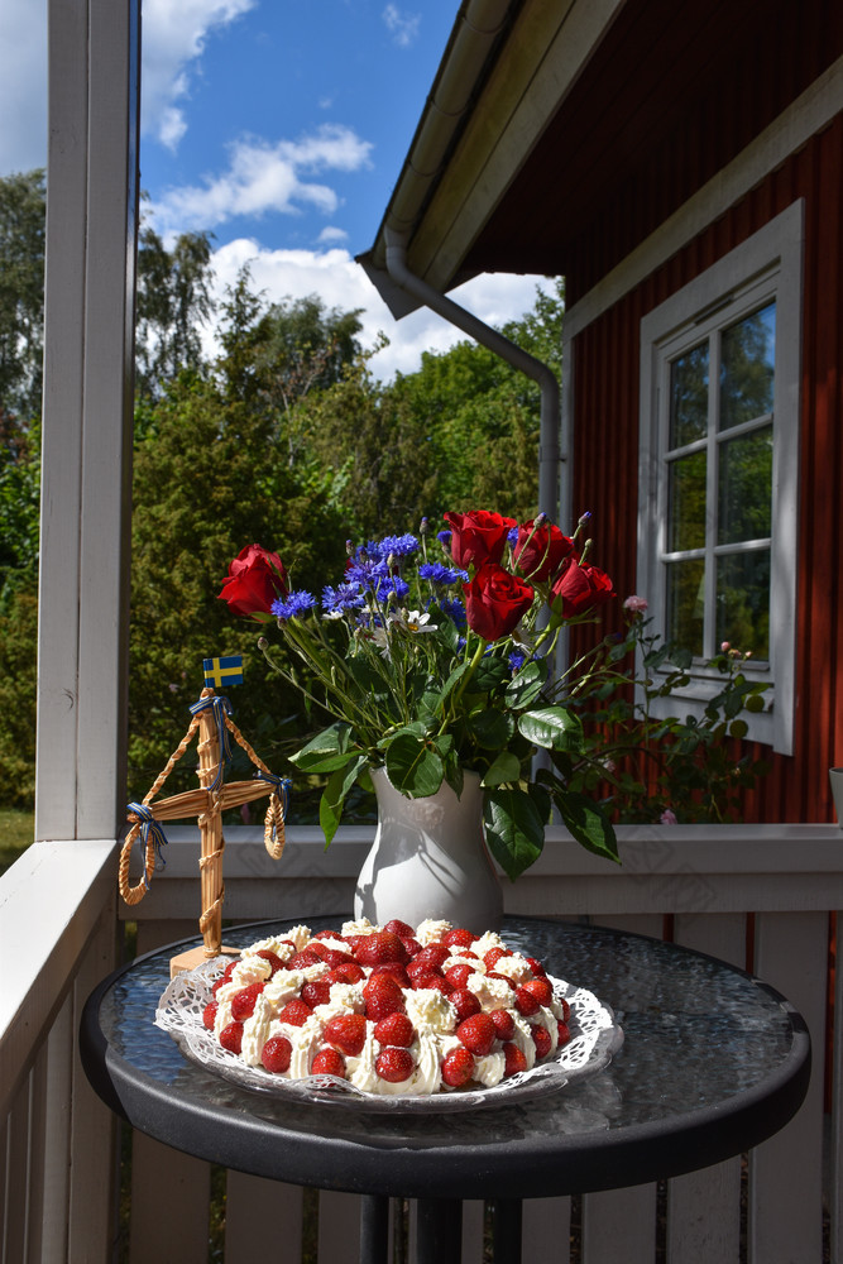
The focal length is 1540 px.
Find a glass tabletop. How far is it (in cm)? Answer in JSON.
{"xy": [541, 1144], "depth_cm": 110.3}
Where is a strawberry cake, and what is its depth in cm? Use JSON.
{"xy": [389, 1008], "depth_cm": 115.7}
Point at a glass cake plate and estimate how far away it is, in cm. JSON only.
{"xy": [338, 1091], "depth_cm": 112.8}
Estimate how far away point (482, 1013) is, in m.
1.164
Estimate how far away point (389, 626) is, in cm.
147.8
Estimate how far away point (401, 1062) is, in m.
1.120
